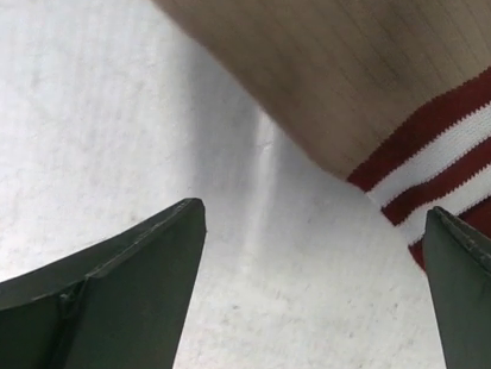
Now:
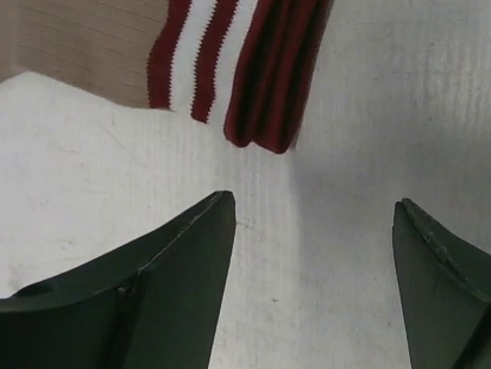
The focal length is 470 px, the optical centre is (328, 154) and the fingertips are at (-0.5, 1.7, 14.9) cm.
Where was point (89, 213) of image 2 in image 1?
out of view
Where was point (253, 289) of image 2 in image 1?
[212, 295]
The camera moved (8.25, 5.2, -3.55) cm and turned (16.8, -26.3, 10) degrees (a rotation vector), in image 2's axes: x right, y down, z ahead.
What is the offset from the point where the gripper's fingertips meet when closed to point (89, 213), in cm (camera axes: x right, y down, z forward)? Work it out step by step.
Match in image 1: out of view, so can't triangulate
Estimated depth ≈ 23.2 cm
Right of the camera = (x − centre x) × depth / focal length = (89 − 328) × 23.2 / 470 = -11.8 cm
Down from the camera = (y − centre y) × depth / focal length = (213 − 154) × 23.2 / 470 = 2.9 cm
From the fingertips = (right, down, depth) − fingertips = (-11.8, 2.9, 23.2) − (-0.5, 1.7, 14.9) = (-11.3, 1.2, 8.3) cm
Is that point where the fingertips would close? no
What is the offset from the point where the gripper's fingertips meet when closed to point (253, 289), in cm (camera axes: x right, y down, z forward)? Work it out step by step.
Match in image 1: (212, 295)
Lens distortion: small
With the camera's turn undone = (212, 295) rotated by (-16.8, 26.3, -10) degrees = (476, 469)
Disparity in x = 476 − 253 = 223 px
Pixels from centre = 476 − 328 = 148 px
Depth = (focal length × move right − pixels from centre × move ahead) / disparity = (470 × 8.25 − 148 × (-3.55)) / 223 = (3877.5 − (-525.4)) / 223 = 4402.9 / 223 = 19.7 cm
Right of the camera = (x − centre x) × depth / focal length = (253 − 328) × 19.7 / 470 = -3.1 cm
Down from the camera = (y − centre y) × depth / focal length = (289 − 154) × 19.7 / 470 = 5.7 cm
From the fingertips = (right, down, depth) − fingertips = (-3.1, 5.7, 19.7) − (-0.5, 1.7, 14.9) = (-2.6, 4.0, 4.8) cm
Is that point where the fingertips would close? no
